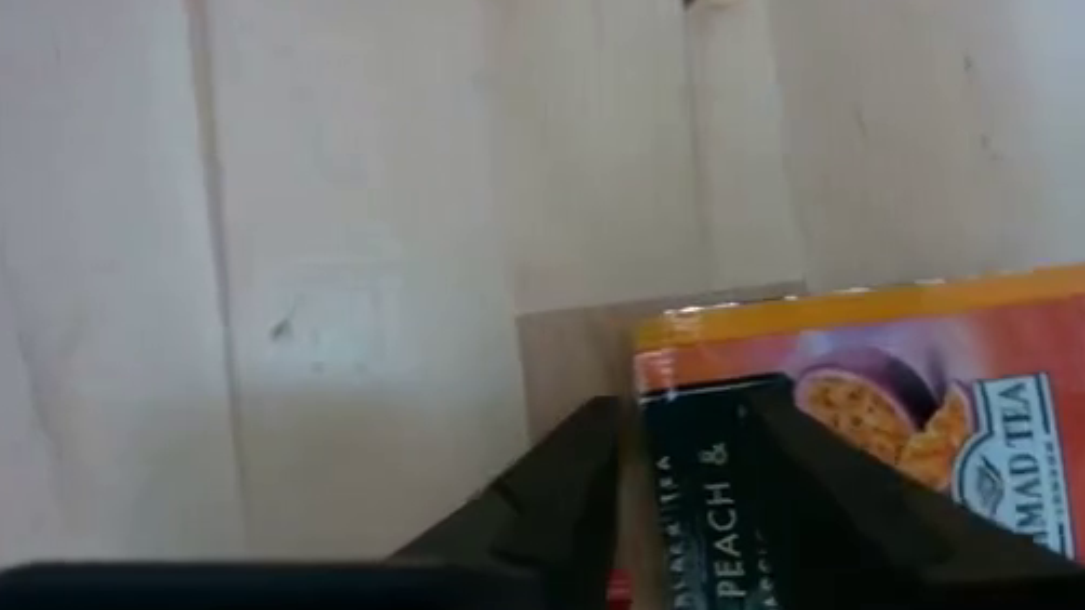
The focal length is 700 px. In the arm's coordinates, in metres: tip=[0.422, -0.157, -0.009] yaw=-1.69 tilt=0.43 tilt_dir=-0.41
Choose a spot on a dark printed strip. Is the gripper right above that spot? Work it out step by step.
Dark printed strip: at (688, 496)
Where the gripper would land: (687, 429)
Gap right in the picture ≈ -0.004 m
Gap up in the picture ≈ -0.007 m
Picture right, in the arm's axes = (cos(yaw), sin(yaw)) = (cos(-1.69), sin(-1.69)) = (-0.119, -0.993)
Picture up, in the arm's axes = (-sin(yaw), cos(yaw)) = (0.993, -0.119)
Move = gap right * picture right + gap up * picture up = -0.004 * (-0.119, -0.993) + (-0.007) * (0.993, -0.119) = (-0.006, 0.005) m
Goal = tip + move = (0.422, -0.157) + (-0.006, 0.005) = (0.416, -0.152) m
Distance to move = sqrt((-0.006)^2 + 0.005^2) = 0.008 m
Lined up (within 0.02 m)? 0.008 < 0.02, so yes
